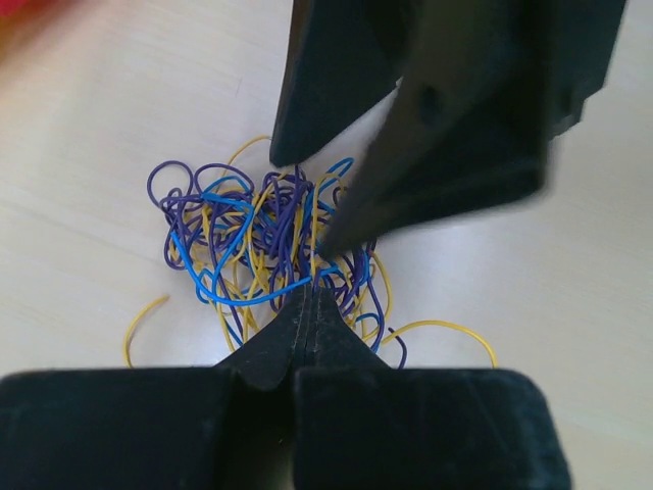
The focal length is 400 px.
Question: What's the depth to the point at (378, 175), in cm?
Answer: 11.8

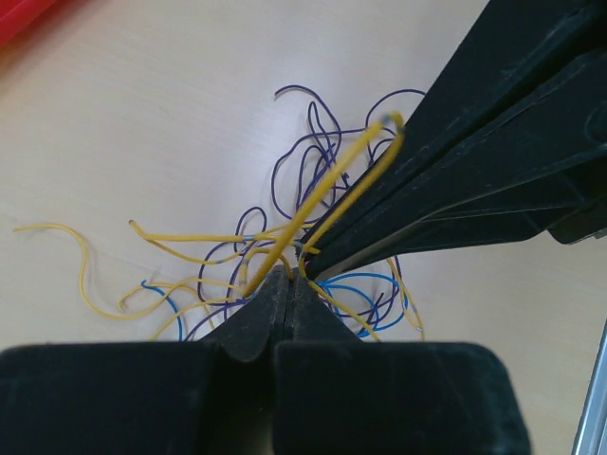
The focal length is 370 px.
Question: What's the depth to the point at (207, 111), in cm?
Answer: 27.8

